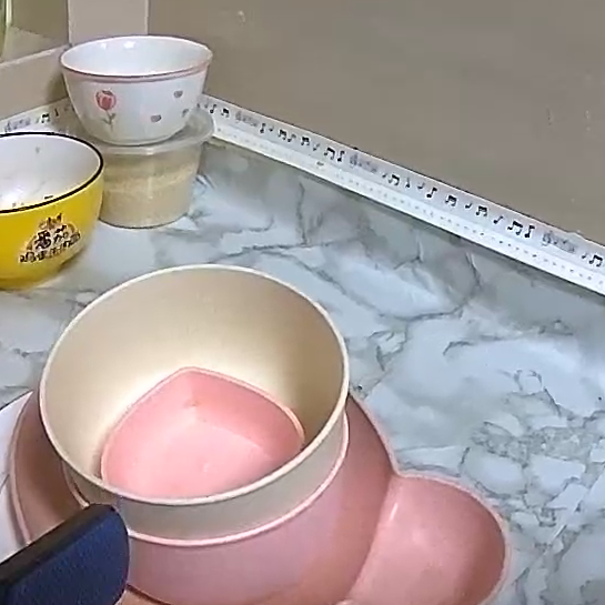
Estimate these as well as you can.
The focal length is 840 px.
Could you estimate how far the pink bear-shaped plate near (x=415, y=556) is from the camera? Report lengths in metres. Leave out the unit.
0.329
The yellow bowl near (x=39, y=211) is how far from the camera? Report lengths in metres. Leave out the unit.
0.475
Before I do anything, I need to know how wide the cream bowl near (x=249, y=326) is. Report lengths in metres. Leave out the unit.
0.113
